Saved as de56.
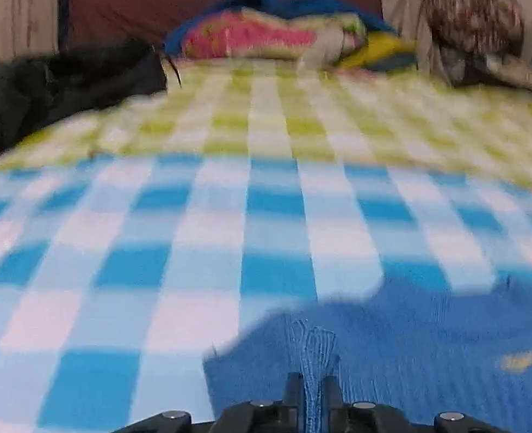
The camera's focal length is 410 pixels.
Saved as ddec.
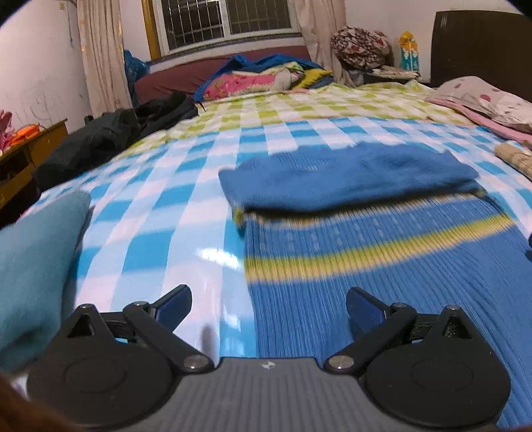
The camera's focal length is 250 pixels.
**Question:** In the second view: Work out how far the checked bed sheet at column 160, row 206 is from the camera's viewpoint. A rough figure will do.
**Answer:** 31 cm.

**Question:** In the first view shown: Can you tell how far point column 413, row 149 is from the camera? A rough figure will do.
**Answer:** 56 cm.

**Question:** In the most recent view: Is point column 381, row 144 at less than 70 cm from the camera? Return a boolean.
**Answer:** True

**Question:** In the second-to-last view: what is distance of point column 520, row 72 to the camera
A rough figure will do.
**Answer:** 131 cm.

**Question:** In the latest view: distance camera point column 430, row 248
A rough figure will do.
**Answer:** 19 cm.

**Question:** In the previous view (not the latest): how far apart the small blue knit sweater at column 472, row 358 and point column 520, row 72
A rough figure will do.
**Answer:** 157 cm.

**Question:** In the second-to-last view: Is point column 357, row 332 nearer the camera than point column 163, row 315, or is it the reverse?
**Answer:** Point column 357, row 332.

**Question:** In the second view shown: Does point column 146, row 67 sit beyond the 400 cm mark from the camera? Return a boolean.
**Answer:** False

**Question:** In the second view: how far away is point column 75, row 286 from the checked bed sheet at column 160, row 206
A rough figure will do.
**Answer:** 15 cm.

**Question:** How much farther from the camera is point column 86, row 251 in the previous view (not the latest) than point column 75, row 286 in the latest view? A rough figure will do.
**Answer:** 10 cm.

